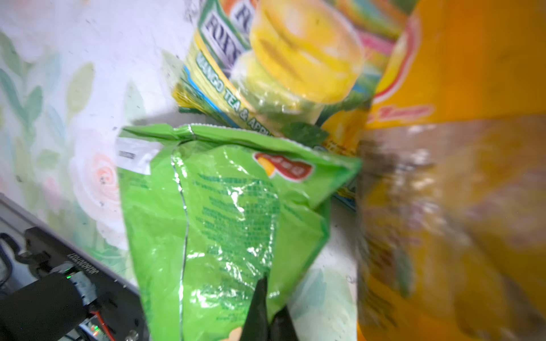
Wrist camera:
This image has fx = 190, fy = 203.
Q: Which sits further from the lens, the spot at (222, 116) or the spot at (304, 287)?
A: The spot at (304, 287), it's more distant.
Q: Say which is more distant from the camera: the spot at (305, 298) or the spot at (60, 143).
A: The spot at (60, 143) lies farther out.
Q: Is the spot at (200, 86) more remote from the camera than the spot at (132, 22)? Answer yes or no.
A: No.
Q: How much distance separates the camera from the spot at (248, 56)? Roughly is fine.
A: Around 88 millimeters.
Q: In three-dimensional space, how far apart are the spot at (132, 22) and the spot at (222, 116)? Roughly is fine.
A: Estimated: 109 millimeters.
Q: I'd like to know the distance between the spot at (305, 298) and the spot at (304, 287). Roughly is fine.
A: Estimated: 9 millimeters.
